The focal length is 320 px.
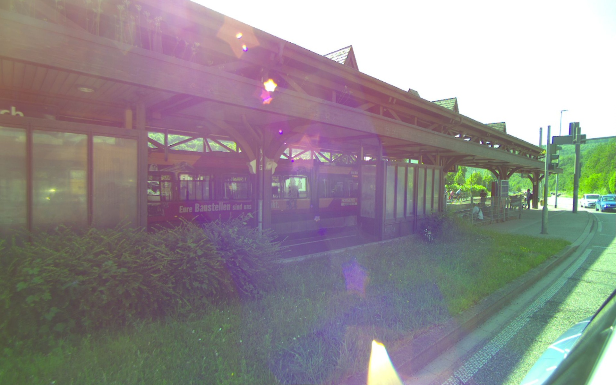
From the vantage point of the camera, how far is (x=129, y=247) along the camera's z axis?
10305mm

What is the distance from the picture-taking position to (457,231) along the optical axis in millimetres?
9591

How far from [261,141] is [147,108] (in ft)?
8.11

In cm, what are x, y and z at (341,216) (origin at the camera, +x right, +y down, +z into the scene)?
(206, 149, 1763)

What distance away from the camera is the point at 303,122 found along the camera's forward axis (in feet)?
22.1

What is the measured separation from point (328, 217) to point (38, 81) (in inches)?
547

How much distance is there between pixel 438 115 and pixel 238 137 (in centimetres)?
1086

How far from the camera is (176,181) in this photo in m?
13.9

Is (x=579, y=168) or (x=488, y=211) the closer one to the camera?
(x=488, y=211)

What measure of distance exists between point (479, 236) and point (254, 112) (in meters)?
7.37

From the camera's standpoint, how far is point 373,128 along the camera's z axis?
292 inches

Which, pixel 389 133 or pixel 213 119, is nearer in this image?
pixel 213 119

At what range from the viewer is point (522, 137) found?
20.5 metres

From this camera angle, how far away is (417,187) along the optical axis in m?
10.1

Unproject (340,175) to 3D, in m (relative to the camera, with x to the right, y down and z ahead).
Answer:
(2.49, -0.83, 21.35)

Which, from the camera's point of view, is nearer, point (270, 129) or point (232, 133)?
point (232, 133)

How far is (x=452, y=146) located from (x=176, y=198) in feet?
36.5

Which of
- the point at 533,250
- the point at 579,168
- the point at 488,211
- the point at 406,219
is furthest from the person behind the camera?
the point at 579,168

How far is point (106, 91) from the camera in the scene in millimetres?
4715

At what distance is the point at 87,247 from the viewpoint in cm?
947

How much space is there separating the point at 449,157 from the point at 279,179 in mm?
8746

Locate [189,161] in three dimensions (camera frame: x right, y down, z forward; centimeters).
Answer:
(-514, -118, 1431)

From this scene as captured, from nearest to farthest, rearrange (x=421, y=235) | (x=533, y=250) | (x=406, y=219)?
(x=533, y=250)
(x=421, y=235)
(x=406, y=219)
